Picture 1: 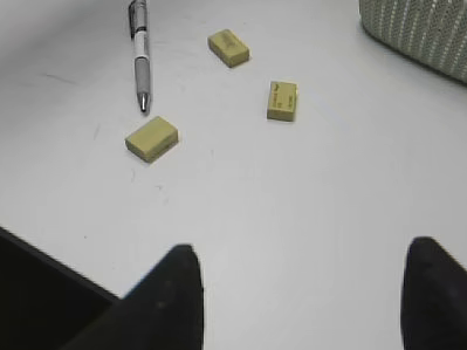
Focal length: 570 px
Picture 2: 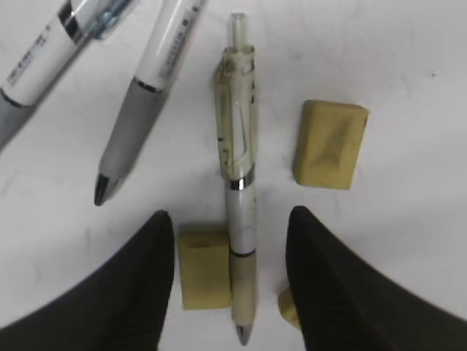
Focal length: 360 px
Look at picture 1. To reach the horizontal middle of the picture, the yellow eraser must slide right.
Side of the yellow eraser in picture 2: right.
